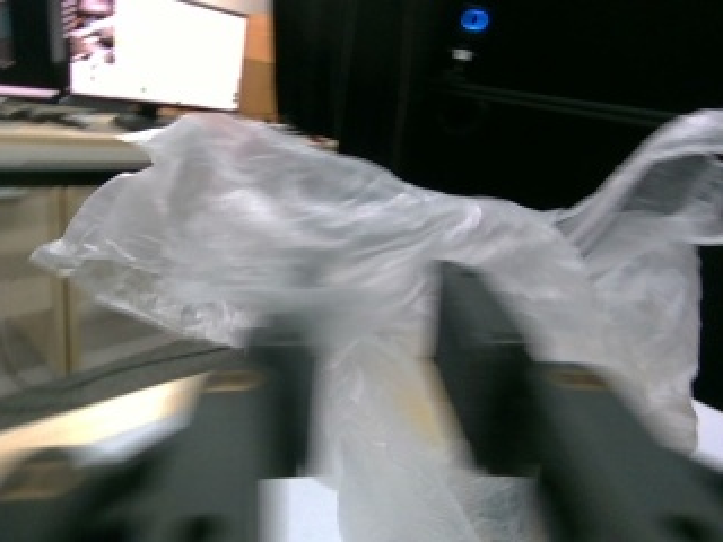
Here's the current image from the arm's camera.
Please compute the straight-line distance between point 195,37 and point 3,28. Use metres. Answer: About 0.58 m, straight-line.
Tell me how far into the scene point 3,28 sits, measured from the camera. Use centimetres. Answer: Approximately 134 cm.
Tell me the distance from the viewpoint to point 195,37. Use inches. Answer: About 67 in.
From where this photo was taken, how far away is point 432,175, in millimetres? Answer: Maybe 1744 mm.
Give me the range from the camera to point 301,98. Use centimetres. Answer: Around 219 cm.
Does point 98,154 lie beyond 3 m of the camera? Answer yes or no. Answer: no
